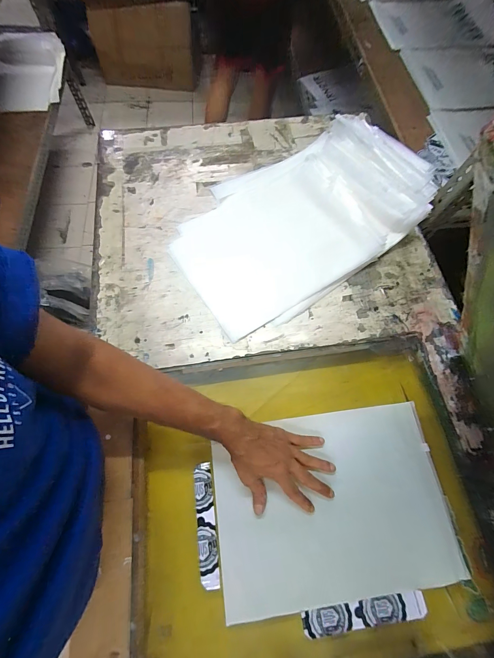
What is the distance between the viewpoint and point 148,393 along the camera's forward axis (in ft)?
1.25

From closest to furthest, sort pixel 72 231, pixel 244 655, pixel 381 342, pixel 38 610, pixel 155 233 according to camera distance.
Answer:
pixel 38 610 → pixel 244 655 → pixel 381 342 → pixel 155 233 → pixel 72 231

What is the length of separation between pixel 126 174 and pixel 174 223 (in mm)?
188

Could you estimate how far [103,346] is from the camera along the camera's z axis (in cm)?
36.3

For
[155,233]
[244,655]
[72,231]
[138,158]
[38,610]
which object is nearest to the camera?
[38,610]

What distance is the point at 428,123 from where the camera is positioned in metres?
0.71

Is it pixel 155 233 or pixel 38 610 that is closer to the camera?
pixel 38 610

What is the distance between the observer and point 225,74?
168.3cm

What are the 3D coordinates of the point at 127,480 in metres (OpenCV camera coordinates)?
(-0.185, 0.235, 0.452)

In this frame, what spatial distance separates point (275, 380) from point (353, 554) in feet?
0.94

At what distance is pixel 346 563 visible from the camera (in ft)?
1.40

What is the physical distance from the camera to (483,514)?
17.54 inches

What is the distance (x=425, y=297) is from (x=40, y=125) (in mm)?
1696

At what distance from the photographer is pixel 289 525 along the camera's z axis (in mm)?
444

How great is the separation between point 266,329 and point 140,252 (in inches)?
12.13

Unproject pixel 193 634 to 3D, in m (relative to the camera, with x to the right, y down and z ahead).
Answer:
(-0.071, 0.408, 0.389)

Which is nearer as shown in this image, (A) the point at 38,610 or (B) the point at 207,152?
(A) the point at 38,610

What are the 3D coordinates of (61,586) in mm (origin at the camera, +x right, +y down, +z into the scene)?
(-152, 212, 240)

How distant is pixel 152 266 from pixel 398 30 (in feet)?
3.17

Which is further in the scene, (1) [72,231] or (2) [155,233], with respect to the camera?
(1) [72,231]

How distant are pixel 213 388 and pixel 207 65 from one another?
208.8 centimetres

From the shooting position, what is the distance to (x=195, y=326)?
0.56 meters

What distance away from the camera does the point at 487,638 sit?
0.41 meters
